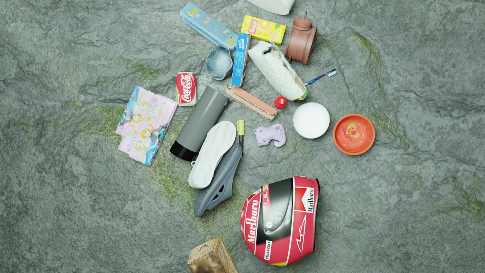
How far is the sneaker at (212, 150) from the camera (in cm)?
110.2
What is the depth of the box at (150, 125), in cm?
114.5
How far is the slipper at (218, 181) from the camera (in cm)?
111.8
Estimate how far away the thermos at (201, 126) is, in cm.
111.1
